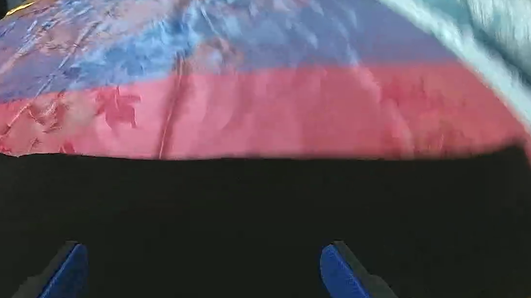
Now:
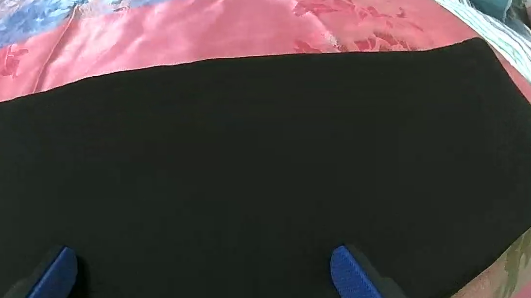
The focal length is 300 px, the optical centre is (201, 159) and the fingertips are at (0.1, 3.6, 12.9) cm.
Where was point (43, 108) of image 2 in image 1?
[185, 173]
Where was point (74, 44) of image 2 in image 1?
[192, 105]
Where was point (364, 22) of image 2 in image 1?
[432, 111]
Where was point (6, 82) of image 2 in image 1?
[126, 131]
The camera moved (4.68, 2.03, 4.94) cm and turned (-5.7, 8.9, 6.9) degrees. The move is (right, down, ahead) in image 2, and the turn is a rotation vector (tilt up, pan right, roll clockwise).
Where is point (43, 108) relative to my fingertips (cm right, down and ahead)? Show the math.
Same point in image 1: (185, 173)
Lens distortion: too large to triangulate
Depth ≈ 15.3 cm
Right of the camera ≈ -9.0 cm
Down from the camera ≈ -2.9 cm
Offset = (right, down, depth) - fingertips = (-9.0, -2.9, 15.3) - (0.1, 3.6, 12.9) = (-9.1, -6.5, 2.4) cm
Between the fingers? no
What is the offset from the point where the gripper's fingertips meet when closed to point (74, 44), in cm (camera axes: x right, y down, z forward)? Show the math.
Same point in image 1: (192, 105)
Lens distortion: too large to triangulate
Depth ≈ 22.9 cm
Right of the camera ≈ -11.0 cm
Down from the camera ≈ -10.0 cm
Offset = (right, down, depth) - fingertips = (-11.0, -10.0, 22.9) - (0.1, 3.6, 12.9) = (-11.1, -13.6, 10.0) cm
Between the fingers? no
